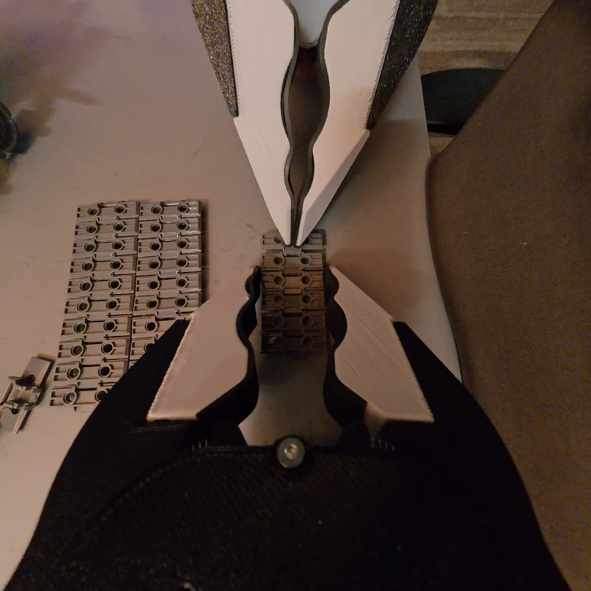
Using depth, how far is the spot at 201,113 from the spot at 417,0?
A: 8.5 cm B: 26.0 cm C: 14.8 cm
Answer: C
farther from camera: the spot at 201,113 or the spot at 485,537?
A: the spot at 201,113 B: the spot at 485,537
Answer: A
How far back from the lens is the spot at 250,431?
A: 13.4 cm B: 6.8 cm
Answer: A
